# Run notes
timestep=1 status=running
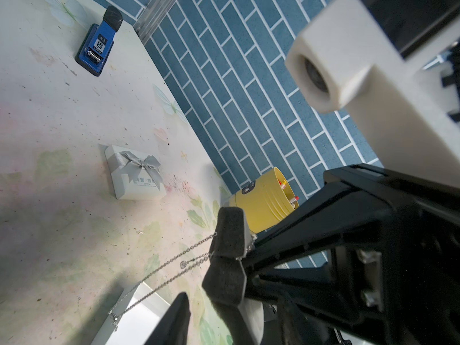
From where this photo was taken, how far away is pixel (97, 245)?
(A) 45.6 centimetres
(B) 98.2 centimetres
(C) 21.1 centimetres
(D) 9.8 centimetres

C

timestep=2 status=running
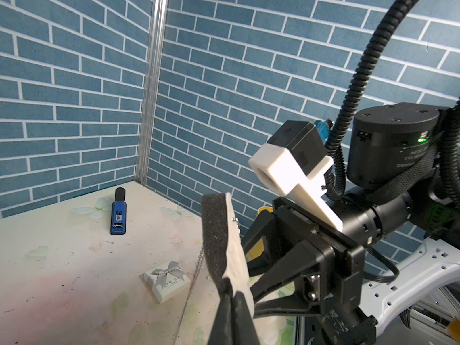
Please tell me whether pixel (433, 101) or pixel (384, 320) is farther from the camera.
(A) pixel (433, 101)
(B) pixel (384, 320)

A

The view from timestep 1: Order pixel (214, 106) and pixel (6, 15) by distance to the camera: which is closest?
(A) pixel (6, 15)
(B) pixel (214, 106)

A

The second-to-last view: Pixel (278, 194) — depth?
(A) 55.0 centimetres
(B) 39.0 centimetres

B

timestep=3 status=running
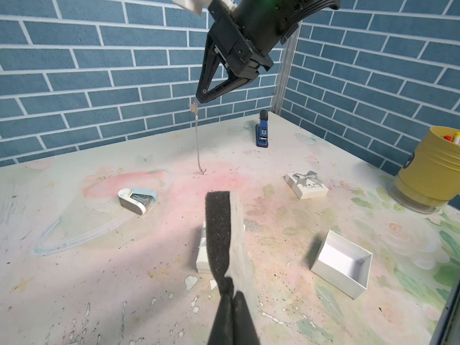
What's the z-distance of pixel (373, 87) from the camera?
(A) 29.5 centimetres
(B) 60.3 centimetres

B

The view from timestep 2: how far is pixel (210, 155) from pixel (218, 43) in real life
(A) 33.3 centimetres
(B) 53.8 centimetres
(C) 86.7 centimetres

A

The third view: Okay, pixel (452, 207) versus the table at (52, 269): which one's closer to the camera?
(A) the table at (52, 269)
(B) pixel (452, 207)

A

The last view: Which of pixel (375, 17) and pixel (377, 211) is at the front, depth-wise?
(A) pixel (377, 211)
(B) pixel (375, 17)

A

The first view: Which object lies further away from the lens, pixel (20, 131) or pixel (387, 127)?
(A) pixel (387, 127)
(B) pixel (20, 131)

B

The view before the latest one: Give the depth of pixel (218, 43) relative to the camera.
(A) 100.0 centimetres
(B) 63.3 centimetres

B

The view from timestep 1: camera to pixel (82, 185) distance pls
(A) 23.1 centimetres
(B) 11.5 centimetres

A

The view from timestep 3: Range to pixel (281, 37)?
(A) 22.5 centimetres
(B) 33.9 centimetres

A

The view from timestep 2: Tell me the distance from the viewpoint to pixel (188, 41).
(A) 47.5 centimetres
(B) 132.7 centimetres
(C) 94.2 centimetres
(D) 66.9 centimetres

D

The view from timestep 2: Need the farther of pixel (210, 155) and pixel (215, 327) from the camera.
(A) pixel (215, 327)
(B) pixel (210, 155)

B

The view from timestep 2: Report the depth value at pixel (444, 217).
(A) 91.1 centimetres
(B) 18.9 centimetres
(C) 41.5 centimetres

B

